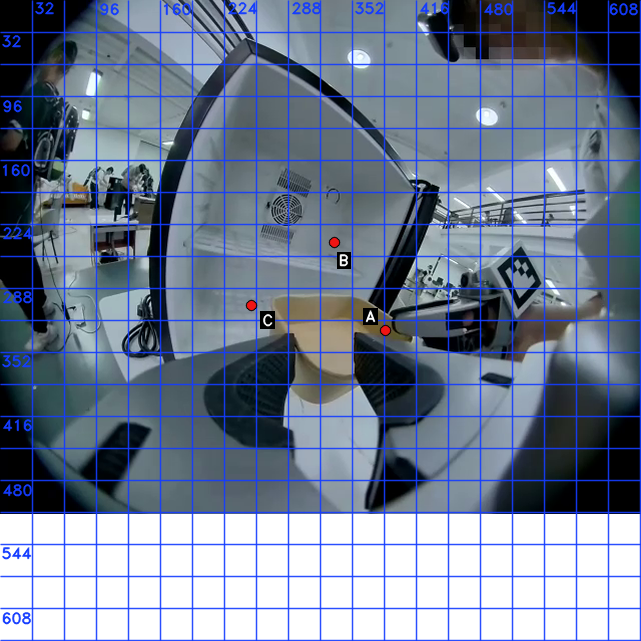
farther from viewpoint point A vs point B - point B
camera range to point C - 355mm
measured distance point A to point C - 323mm
